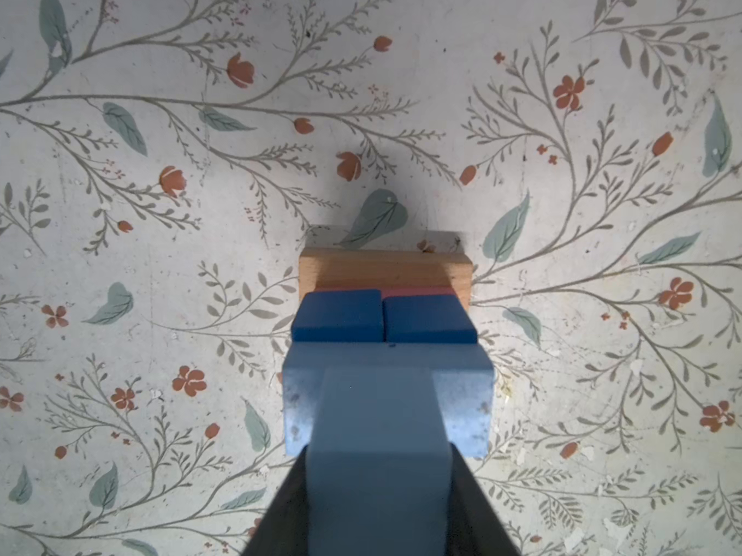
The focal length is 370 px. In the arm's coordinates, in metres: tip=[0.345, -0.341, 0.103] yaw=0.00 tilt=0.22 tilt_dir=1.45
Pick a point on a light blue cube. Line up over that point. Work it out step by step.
Light blue cube: at (377, 438)
Spot straight below the gripper: (374, 468)
Offset right in the picture ≈ 0.001 m
Offset up in the picture ≈ 0.019 m
Picture right, in the arm's axes = (cos(yaw), sin(yaw)) = (cos(0.00), sin(0.00)) = (1.000, 0.000)
Picture up, in the arm's axes = (-sin(yaw), cos(yaw)) = (0.000, 1.000)
Move = offset right * picture right + offset up * picture up = 0.001 * (1.000, 0.000) + 0.019 * (0.000, 1.000) = (0.001, 0.019) m
New position = tip + move = (0.345, -0.341) + (0.001, 0.019) = (0.346, -0.322) m
Length of the move = sqrt(0.001^2 + 0.019^2) = 0.019 m
Lined up before the move (within 0.02 m)? 0.019 < 0.02, so yes
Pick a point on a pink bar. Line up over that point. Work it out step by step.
Pink bar: at (414, 291)
Spot straight below the gripper: (374, 468)
Offset right in the picture ≈ 0.018 m
Offset up in the picture ≈ 0.022 m
Picture right, in the arm's axes = (cos(yaw), sin(yaw)) = (cos(0.00), sin(0.00)) = (1.000, 0.000)
Picture up, in the arm's axes = (-sin(yaw), cos(yaw)) = (0.000, 1.000)
Move = offset right * picture right + offset up * picture up = 0.018 * (1.000, 0.000) + 0.022 * (0.000, 1.000) = (0.018, 0.022) m
New position = tip + move = (0.345, -0.341) + (0.018, 0.022) = (0.363, -0.319) m
Length of the move = sqrt(0.018^2 + 0.022^2) = 0.028 m
Lined up before the move (within 0.02 m)? 0.028 >= 0.02, so no
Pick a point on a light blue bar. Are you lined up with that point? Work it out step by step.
Light blue bar: at (471, 399)
Spot straight below the gripper: (374, 468)
Offset right in the picture ≈ 0.028 m
Offset up in the picture ≈ 0.009 m
Picture right, in the arm's axes = (cos(yaw), sin(yaw)) = (cos(0.00), sin(0.00)) = (1.000, 0.000)
Picture up, in the arm's axes = (-sin(yaw), cos(yaw)) = (0.000, 1.000)
Move = offset right * picture right + offset up * picture up = 0.028 * (1.000, 0.000) + 0.009 * (0.000, 1.000) = (0.028, 0.009) m
New position = tip + move = (0.345, -0.341) + (0.028, 0.009) = (0.373, -0.332) m
Length of the move = sqrt(0.028^2 + 0.009^2) = 0.029 m
Lined up (within 0.02 m)? 0.029 >= 0.02, so no
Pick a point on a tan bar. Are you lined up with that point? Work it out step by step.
Tan bar: at (383, 268)
Spot straight below the gripper: (374, 468)
Offset right in the picture ≈ 0.006 m
Offset up in the picture ≈ 0.028 m
Picture right, in the arm's axes = (cos(yaw), sin(yaw)) = (cos(0.00), sin(0.00)) = (1.000, 0.000)
Picture up, in the arm's axes = (-sin(yaw), cos(yaw)) = (0.000, 1.000)
Move = offset right * picture right + offset up * picture up = 0.006 * (1.000, 0.000) + 0.028 * (0.000, 1.000) = (0.006, 0.028) m
New position = tip + move = (0.345, -0.341) + (0.006, 0.028) = (0.351, -0.313) m
Length of the move = sqrt(0.006^2 + 0.028^2) = 0.029 m
Lined up (within 0.02 m)? 0.029 >= 0.02, so no
